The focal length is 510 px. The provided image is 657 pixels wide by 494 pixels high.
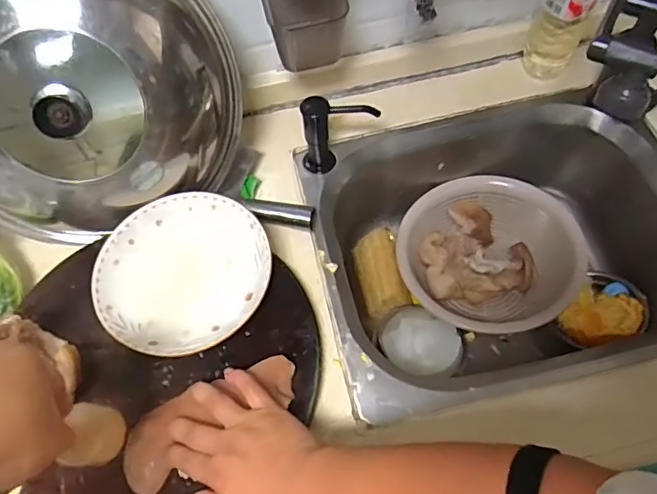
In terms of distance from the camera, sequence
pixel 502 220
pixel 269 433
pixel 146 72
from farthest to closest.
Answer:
1. pixel 502 220
2. pixel 146 72
3. pixel 269 433

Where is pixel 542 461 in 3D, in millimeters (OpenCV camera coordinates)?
(137, 137, 325)

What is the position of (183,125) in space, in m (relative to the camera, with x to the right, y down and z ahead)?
(-0.183, -0.154, 0.640)

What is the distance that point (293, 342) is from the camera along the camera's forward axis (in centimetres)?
55.5

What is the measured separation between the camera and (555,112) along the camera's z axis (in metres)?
0.735

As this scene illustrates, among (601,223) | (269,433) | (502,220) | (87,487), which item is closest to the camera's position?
(269,433)

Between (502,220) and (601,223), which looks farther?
(502,220)

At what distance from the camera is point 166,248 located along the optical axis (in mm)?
623

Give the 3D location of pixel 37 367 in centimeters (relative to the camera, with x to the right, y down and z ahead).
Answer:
(-18.3, 7.6, 31.9)

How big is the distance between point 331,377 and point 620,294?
1.501ft

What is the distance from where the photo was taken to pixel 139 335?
0.554 metres

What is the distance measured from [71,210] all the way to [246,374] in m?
0.357

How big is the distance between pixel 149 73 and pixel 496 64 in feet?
1.744

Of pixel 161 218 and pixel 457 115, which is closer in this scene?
pixel 161 218

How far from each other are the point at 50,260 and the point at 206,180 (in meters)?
0.240

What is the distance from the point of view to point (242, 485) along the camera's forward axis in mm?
426

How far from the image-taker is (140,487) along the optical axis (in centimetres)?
48.8

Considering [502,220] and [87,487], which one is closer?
[87,487]

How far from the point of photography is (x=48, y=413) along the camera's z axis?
0.316m

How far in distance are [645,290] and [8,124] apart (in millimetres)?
902

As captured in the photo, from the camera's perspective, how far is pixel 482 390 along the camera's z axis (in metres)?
0.563

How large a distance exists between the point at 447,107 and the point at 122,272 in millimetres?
514

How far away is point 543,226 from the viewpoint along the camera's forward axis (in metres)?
0.826
